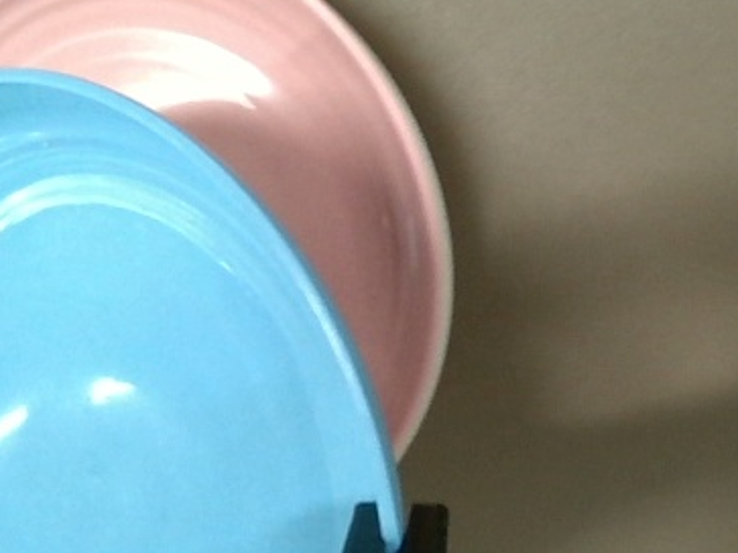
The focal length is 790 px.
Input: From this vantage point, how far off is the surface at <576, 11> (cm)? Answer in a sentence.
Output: In camera coordinates, the surface at <576, 11> has a depth of 21.7 cm.
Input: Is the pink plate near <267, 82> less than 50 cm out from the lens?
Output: Yes.
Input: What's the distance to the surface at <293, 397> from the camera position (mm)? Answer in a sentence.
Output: Measured from the camera, the surface at <293, 397> is 158 mm away.
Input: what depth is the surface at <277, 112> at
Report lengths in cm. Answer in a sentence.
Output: From the viewpoint of this photo, the surface at <277, 112> is 23.8 cm away.
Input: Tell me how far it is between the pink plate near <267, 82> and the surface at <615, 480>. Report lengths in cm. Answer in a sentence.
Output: The 3D distance between the pink plate near <267, 82> and the surface at <615, 480> comes to 16.1 cm.
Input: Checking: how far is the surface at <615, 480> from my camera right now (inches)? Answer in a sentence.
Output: Measured from the camera, the surface at <615, 480> is 9.4 in away.
